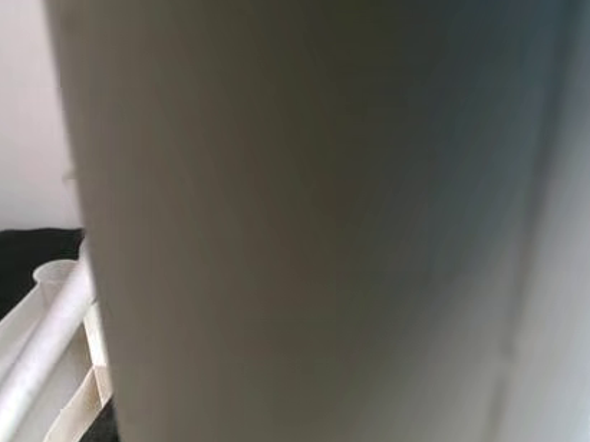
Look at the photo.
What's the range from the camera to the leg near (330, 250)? 50 mm
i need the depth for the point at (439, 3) 43 mm
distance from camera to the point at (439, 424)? 56 mm
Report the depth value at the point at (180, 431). 60 mm
